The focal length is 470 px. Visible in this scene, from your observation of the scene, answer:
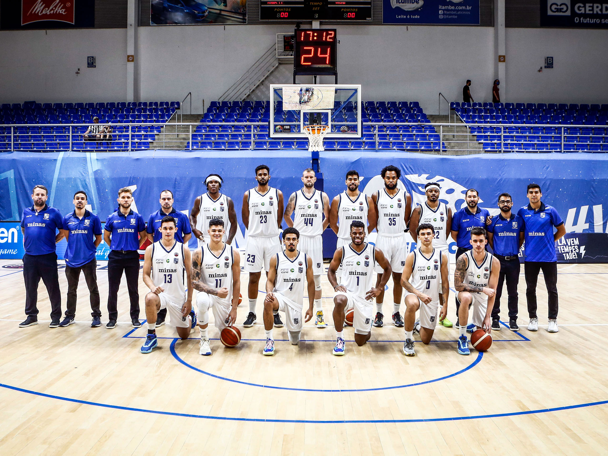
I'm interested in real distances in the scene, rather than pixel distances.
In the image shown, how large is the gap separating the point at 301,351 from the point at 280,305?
2.12 feet

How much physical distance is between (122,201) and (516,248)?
5.64m

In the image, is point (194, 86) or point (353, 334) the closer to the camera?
point (353, 334)

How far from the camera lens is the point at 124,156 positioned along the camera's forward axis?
45.8 ft

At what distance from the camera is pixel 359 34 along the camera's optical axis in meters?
21.0

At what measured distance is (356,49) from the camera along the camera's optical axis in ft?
69.0

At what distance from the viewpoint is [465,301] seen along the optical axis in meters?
5.80

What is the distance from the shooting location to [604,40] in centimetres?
2165

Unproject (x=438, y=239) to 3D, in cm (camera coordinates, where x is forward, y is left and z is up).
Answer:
(687, -194, -16)

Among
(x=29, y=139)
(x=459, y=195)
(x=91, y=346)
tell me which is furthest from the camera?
(x=29, y=139)

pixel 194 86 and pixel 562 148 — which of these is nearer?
pixel 562 148

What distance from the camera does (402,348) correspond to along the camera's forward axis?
6.04 meters

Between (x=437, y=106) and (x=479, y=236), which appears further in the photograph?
(x=437, y=106)

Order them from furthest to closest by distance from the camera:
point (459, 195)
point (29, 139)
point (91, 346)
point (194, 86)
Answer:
1. point (194, 86)
2. point (29, 139)
3. point (459, 195)
4. point (91, 346)

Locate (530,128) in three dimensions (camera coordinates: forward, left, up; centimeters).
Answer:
(1787, -847, 371)

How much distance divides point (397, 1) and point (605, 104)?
33.4ft

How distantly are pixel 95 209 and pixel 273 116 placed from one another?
6.04 m

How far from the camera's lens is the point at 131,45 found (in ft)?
68.7

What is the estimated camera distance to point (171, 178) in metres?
13.8

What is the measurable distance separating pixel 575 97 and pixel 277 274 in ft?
70.4

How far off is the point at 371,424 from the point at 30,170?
14.0 m

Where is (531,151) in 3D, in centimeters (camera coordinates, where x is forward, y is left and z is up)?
(1533, -728, 245)

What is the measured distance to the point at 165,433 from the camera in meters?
3.76
